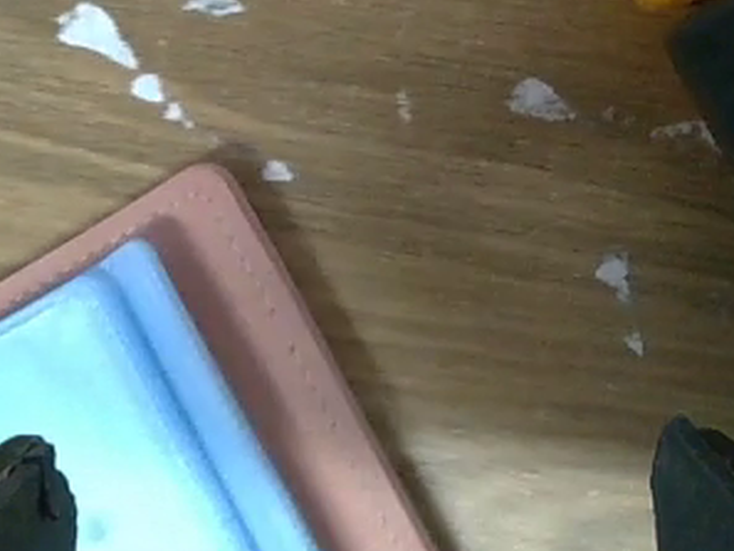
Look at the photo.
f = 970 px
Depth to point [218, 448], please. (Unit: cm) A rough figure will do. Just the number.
15
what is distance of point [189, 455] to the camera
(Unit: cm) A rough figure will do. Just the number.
15
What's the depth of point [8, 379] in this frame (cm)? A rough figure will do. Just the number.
15
